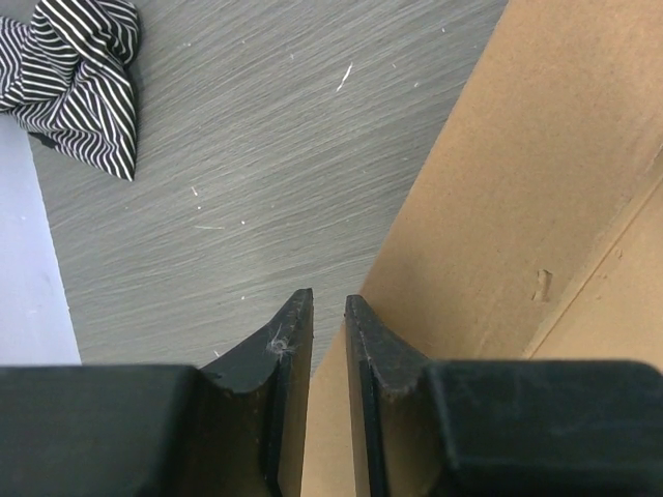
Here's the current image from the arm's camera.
- For this image, determine the depth of point (207, 217).
- About 16.0 inches.
- Calculate the distance from point (240, 37) to point (519, 330).
- About 14.3 inches.
- How far back from the lens is point (81, 154)?
- About 17.5 inches.
